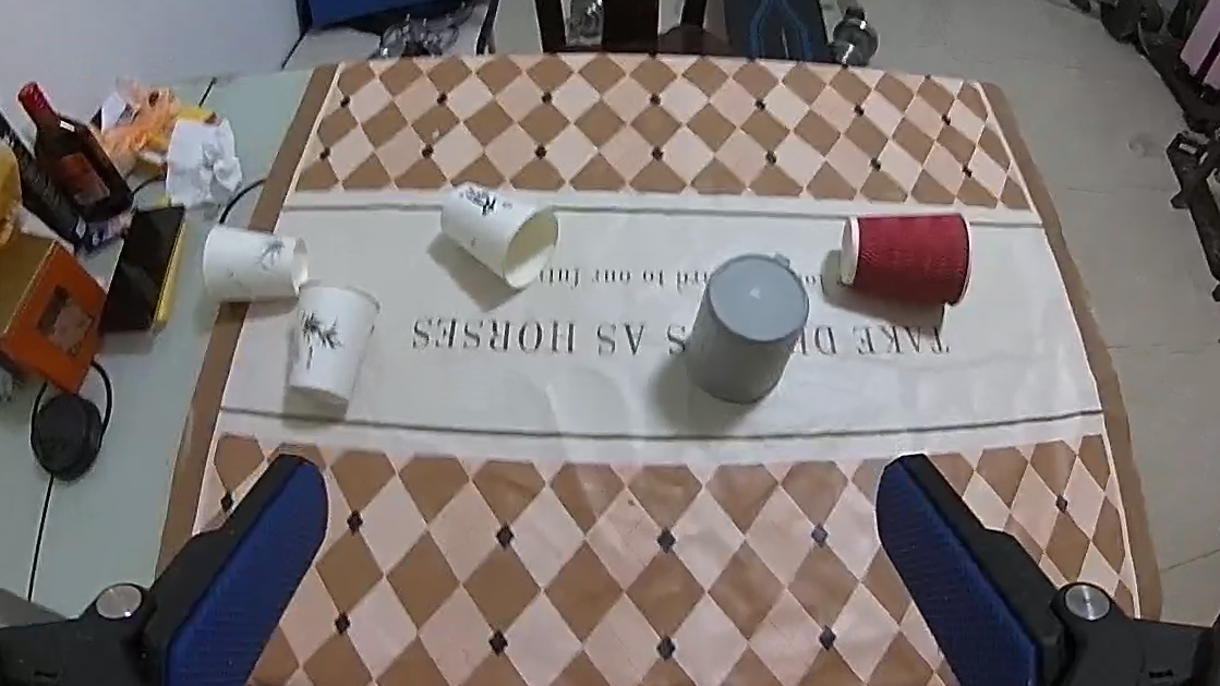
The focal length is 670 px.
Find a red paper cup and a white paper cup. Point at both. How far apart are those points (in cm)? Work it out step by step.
Red paper cup: pixel (908, 259), depth ≈ 53.9 cm
White paper cup: pixel (497, 236), depth ≈ 55.3 cm
Gap in the image plane ≈ 35.4 cm
Depth gap = 55.3 − 53.9 = 1.4 cm
Distance = √(gap in the image plane² + depth gap²) = √(35.4² + 1.4²) = 35.4 cm
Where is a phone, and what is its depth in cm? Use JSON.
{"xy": [148, 265], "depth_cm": 58.2}
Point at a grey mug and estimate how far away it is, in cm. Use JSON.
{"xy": [747, 327], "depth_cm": 46.2}
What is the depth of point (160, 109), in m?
0.70
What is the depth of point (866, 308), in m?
0.58
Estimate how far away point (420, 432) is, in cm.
52.0
